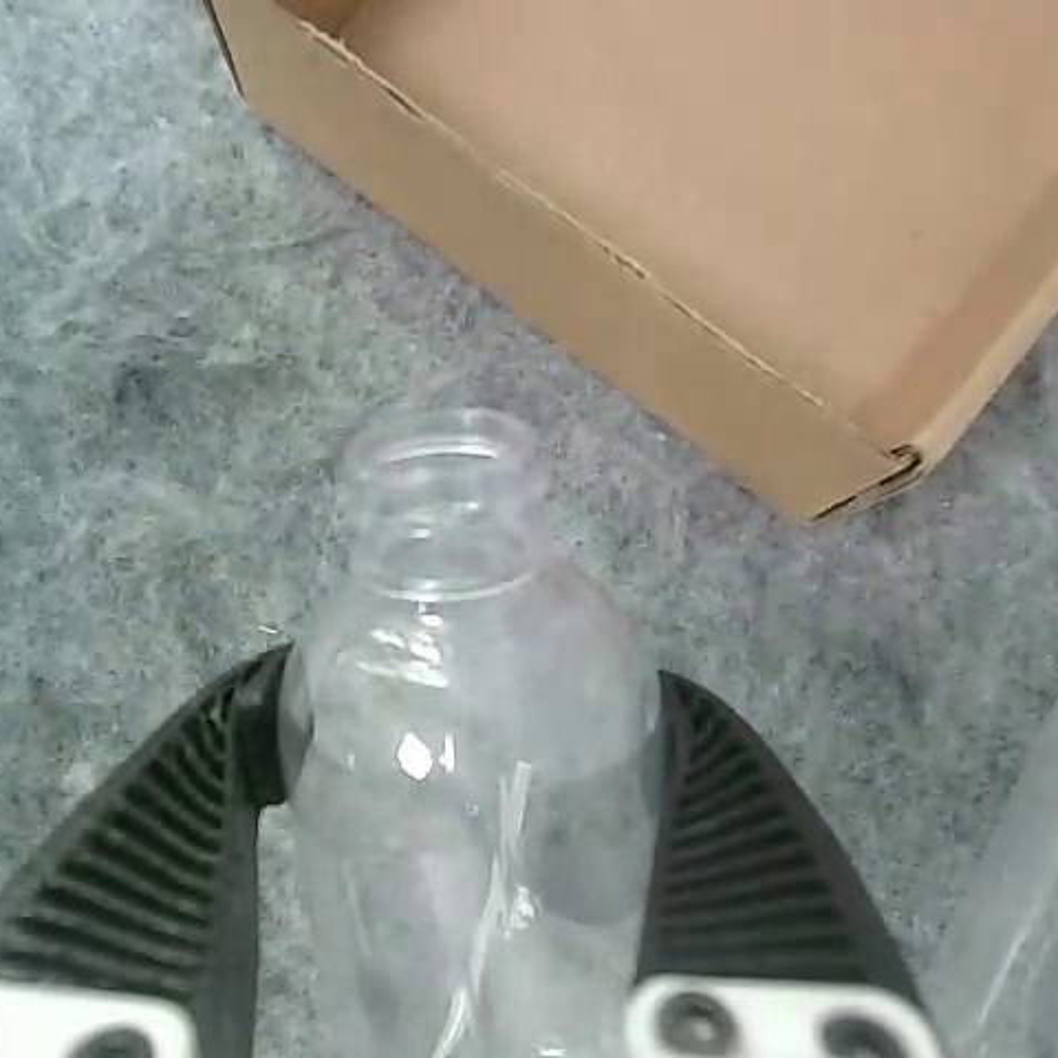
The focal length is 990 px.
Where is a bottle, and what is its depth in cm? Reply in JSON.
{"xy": [474, 754], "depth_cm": 11.7}
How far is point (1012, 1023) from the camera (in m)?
0.190
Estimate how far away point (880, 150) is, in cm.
21.5
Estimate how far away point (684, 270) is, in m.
0.212
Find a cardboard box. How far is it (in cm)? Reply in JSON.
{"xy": [807, 219], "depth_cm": 21.3}
